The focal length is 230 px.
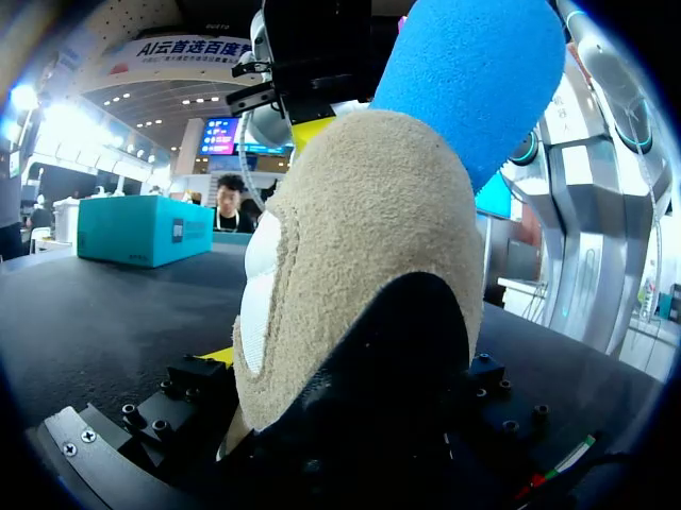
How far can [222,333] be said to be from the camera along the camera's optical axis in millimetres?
171

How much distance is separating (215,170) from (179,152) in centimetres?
140.8

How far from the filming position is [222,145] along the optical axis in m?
5.14

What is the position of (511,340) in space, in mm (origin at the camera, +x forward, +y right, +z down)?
(196, 204, 95)

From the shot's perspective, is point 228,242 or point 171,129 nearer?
point 228,242

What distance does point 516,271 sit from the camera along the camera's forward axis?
162.4 centimetres

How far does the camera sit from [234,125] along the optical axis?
5.11m

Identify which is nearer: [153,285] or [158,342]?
[158,342]

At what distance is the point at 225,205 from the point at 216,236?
507 millimetres

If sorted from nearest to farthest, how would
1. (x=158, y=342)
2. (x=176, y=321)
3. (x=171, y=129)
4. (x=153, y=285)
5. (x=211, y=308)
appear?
(x=158, y=342) → (x=176, y=321) → (x=211, y=308) → (x=153, y=285) → (x=171, y=129)

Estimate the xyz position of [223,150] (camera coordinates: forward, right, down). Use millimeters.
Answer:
(5176, -3208, -3079)

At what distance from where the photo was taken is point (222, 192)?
1358mm

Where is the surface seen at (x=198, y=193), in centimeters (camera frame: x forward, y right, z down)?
(483.2, -362.2, -171.6)

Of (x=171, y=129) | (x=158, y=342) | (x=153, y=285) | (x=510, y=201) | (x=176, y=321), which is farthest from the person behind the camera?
(x=171, y=129)

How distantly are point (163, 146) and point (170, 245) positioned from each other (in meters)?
7.13

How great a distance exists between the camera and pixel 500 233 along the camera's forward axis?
1.70 metres

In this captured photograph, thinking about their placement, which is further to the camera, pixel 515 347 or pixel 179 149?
pixel 179 149

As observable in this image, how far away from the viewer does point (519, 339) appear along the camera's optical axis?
196 mm

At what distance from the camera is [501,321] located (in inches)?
10.44

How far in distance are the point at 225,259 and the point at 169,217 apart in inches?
7.80

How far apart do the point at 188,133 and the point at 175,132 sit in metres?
0.51

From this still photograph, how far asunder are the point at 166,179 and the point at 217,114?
2384 millimetres

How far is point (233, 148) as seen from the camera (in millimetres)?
5255
